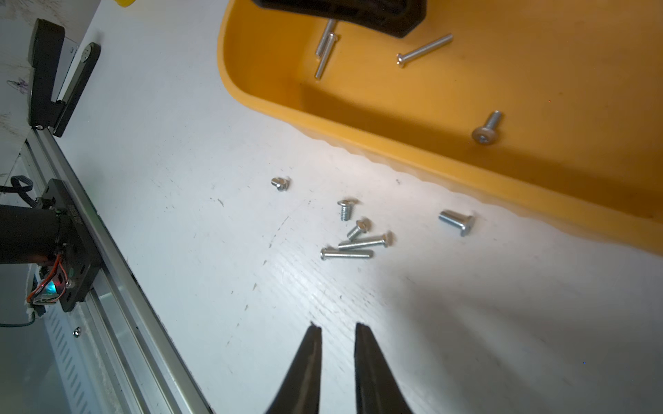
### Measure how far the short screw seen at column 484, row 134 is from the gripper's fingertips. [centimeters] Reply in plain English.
The distance from the fingertips to the short screw seen at column 484, row 134 is 12.0 cm.

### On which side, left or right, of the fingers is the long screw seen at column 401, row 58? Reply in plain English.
Aligning the TCP with the long screw seen at column 401, row 58 requires a shift to the right.

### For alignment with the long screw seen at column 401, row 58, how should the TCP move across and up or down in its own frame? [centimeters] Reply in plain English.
To line the gripper up with the long screw seen at column 401, row 58 in its own frame, it should move 4.3 cm right and 10.0 cm up.

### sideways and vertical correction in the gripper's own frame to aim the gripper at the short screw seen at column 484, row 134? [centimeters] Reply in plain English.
To center the short screw seen at column 484, row 134 on the tool axis, the gripper moves 7.9 cm right and 6.5 cm up.

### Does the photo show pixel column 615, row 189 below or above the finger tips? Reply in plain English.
In the photo, pixel column 615, row 189 is above the finger tips.

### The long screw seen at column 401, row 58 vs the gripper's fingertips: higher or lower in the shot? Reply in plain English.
In the shot, the long screw seen at column 401, row 58 appears higher than the gripper's fingertips.

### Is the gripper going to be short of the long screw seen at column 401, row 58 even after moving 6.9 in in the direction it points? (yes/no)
No

